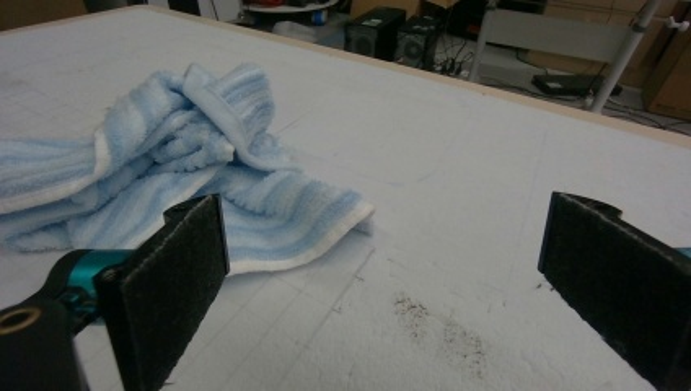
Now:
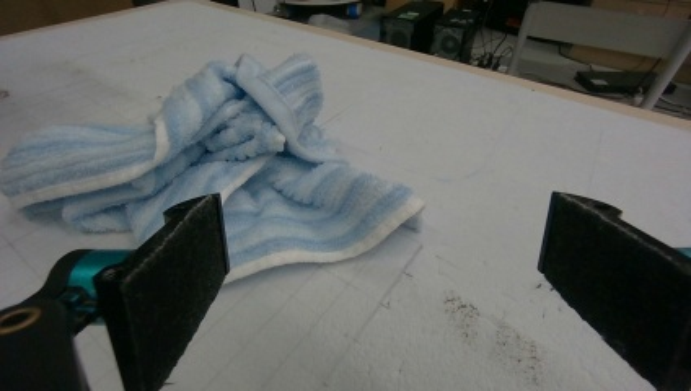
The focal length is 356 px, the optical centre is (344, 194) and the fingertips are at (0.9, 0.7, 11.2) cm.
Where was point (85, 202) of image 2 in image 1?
[20, 221]
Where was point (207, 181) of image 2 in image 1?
[154, 194]
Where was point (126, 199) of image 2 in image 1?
[66, 215]
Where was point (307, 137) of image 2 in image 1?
[259, 146]
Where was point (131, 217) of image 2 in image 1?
[72, 234]
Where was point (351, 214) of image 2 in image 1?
[302, 221]
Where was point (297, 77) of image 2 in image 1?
[245, 86]
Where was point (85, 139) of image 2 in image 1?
[18, 154]
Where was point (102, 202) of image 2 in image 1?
[39, 219]
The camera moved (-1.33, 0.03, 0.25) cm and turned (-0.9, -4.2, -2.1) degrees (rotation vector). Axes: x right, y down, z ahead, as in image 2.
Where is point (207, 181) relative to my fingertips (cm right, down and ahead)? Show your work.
Match in image 1: (154, 194)
Lens distortion: small
Corrected for the turn = (154, 194) rotated by (0.9, 4.2, 2.1) degrees = (186, 182)
Parallax in x = 186 - 207 = -21 px
Pixels from centre = 186 - 344 = -158 px
Depth = (focal length * move right - pixels from centre * move ahead) / parallax = (356 * (-1.33) - (-158) * 0.25) / (-21) = (-473.48 - (-39.5)) / (-21) = -433.98 / (-21) = 20.7 cm
Right of the camera = (x - centre x) * depth / focal length = (207 - 344) * 20.7 / 356 = -8.0 cm
Down from the camera = (y - centre y) * depth / focal length = (181 - 194) * 20.7 / 356 = -0.8 cm
Offset = (right, down, depth) - fingertips = (-8.0, -0.8, 20.7) - (0.9, 0.7, 11.2) = (-8.9, -1.5, 9.5) cm
Is that point where the fingertips would close? no
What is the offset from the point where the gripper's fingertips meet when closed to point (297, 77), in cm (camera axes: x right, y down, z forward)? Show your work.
Match in image 1: (245, 86)
Lens distortion: small
Corrected for the turn = (245, 86) rotated by (0.9, 4.2, 2.1) degrees = (276, 79)
Parallax in x = 276 - 297 = -21 px
Pixels from centre = 276 - 344 = -68 px
Depth = (focal length * move right - pixels from centre * move ahead) / parallax = (356 * (-1.33) - (-68) * 0.25) / (-21) = (-473.48 - (-17)) / (-21) = -456.48 / (-21) = 21.7 cm
Right of the camera = (x - centre x) * depth / focal length = (297 - 344) * 21.7 / 356 = -2.9 cm
Down from the camera = (y - centre y) * depth / focal length = (77 - 194) * 21.7 / 356 = -7.1 cm
Offset = (right, down, depth) - fingertips = (-2.9, -7.1, 21.7) - (0.9, 0.7, 11.2) = (-3.8, -7.8, 10.5) cm
Is that point where the fingertips would close? no
